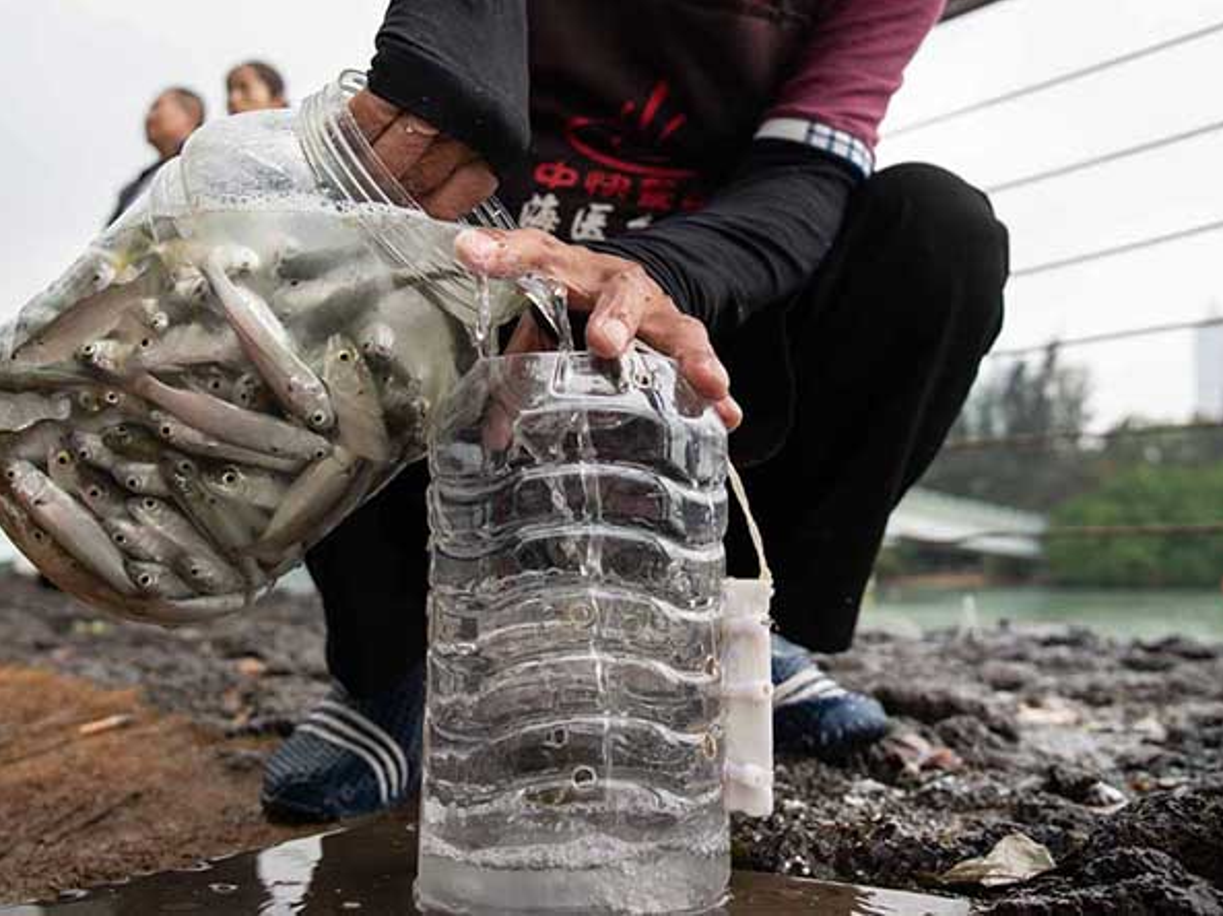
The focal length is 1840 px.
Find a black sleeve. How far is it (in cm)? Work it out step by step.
Position in the image: (747, 236)
Edges: (663, 287), (854, 170)
Size in pixels = √((854 - 663)² + (287 - 170)²) = 224 px
Real size ≈ 21.8 cm
Depth = focal length · real size / size in pixels = 1840 · 21.8 / 224 = 179.1 cm
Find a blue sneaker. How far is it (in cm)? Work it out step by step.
Position in the image: (349, 756)
Edges: (265, 811), (423, 706)
Size in pixels = √((423 - 265)² + (811 - 706)²) = 190 px
Real size ≈ 20.5 cm
Depth = focal length · real size / size in pixels = 1840 · 20.5 / 190 = 198.5 cm
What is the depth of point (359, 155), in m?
1.515
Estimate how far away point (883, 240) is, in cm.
195.2
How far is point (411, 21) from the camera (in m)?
1.481
